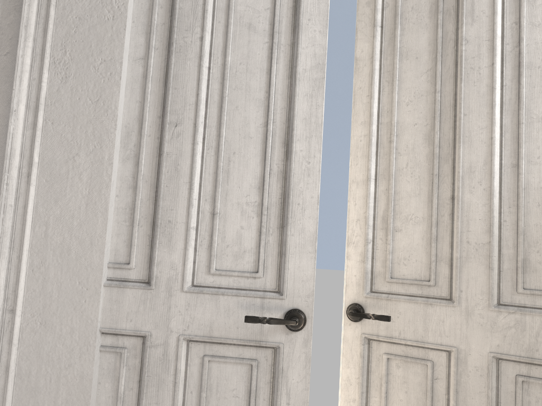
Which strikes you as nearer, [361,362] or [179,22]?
[179,22]

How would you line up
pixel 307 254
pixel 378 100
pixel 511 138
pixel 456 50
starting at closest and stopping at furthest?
pixel 307 254 → pixel 511 138 → pixel 456 50 → pixel 378 100

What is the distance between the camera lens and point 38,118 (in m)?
1.83

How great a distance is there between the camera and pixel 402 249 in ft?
6.45

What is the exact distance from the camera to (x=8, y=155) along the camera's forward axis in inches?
70.6

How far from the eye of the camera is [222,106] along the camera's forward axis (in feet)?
5.89

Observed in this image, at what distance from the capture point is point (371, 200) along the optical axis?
2.04m

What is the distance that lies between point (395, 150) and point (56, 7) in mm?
1512

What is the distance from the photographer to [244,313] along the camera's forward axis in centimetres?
169

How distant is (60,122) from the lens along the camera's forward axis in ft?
6.01

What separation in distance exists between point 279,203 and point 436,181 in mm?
673

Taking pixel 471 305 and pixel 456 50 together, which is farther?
pixel 456 50

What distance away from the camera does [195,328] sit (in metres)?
1.71

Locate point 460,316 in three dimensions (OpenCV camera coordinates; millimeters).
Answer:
(727, 423, 1804)

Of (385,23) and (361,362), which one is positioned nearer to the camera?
(361,362)

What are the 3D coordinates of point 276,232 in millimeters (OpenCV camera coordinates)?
(20, 93, 1729)

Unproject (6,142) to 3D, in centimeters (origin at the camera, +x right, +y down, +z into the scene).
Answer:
(-104, -25, 185)

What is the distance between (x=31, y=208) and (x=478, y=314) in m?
1.75

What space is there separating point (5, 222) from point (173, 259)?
0.66 metres

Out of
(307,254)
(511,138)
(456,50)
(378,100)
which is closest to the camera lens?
(307,254)

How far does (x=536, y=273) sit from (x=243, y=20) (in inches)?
57.2

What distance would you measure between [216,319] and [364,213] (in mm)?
793

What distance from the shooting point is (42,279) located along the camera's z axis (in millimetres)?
1774
